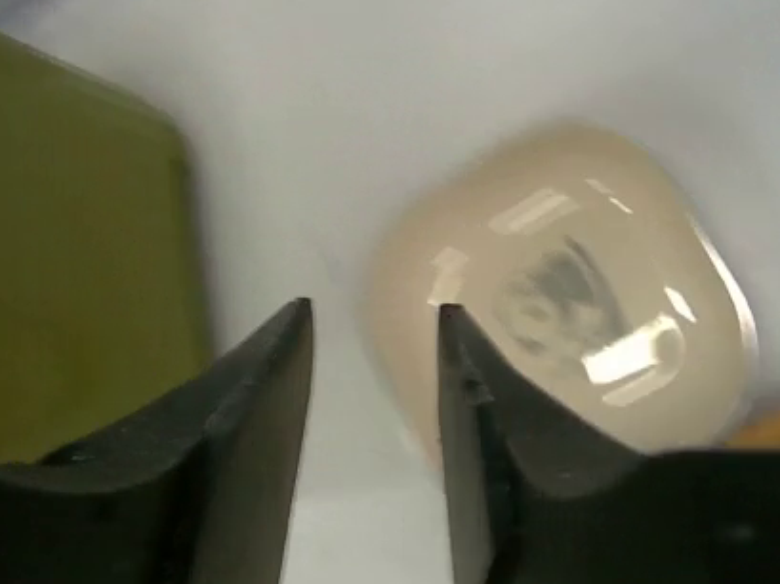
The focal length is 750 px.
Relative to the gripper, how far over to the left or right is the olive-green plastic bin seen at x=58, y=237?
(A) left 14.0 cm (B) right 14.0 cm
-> A
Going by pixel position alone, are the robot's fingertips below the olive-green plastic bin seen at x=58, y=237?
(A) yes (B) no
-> A
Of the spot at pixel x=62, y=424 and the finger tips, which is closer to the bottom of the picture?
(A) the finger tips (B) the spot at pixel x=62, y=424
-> B
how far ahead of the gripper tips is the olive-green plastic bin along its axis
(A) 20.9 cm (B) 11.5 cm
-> B
